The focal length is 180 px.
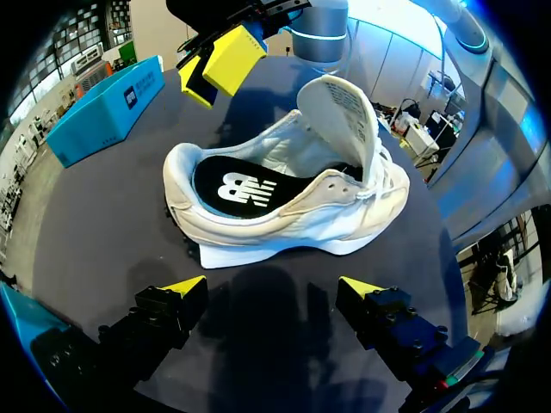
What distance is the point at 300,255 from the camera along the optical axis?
198 millimetres

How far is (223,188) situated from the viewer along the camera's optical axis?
137 millimetres

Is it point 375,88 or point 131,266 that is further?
point 375,88

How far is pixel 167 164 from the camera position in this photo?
0.334 ft

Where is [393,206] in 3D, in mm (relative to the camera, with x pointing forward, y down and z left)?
(172, -5, -133)

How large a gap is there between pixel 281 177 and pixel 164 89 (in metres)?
0.622

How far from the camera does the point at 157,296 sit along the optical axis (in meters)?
0.059

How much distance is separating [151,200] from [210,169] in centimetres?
15.7

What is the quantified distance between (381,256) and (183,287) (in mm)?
222

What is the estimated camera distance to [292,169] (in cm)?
18.0

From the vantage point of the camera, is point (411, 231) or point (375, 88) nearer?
point (411, 231)

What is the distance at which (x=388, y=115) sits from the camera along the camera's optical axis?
69.31 inches

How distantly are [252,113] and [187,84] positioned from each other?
304 mm

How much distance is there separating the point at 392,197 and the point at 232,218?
0.545 ft

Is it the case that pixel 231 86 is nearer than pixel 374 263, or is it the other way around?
pixel 231 86

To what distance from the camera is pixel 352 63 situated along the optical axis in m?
1.445

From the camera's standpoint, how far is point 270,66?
0.553 metres

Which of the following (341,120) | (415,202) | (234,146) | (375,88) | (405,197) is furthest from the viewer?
(375,88)

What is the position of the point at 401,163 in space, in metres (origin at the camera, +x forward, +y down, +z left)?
(0.299, -0.099, -0.264)

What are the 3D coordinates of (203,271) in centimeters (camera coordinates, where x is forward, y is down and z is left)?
(18.1, 6.7, 7.7)

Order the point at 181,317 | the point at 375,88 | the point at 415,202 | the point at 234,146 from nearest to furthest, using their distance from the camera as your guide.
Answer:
the point at 181,317 < the point at 234,146 < the point at 415,202 < the point at 375,88

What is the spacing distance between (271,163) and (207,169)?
6.5cm

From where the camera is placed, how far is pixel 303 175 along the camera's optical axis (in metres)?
0.180
